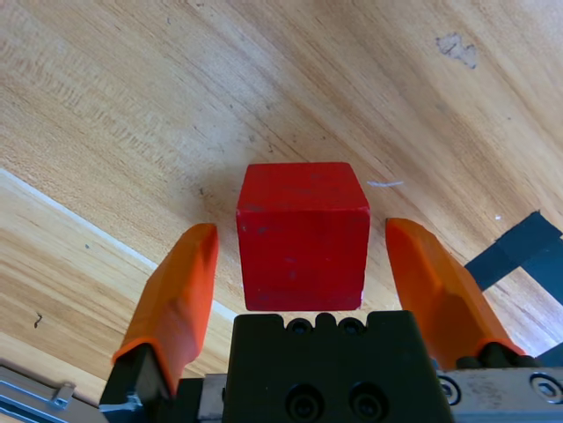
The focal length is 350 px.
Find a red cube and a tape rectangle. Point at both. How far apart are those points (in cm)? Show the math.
Red cube: pixel (301, 236), depth ~ 10.4 cm
Tape rectangle: pixel (528, 248), depth ~ 15.5 cm
Difference across the image ~ 10.6 cm
Depth difference = 15.5 - 10.4 = 5.1 cm
Straight-line distance = sqrt(difference across the image**2 + depth difference**2) = sqrt(10.6**2 + 5.1**2) = 11.8 cm
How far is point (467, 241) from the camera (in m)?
0.153
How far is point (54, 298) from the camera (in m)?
0.170
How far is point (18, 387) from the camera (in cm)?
18.9
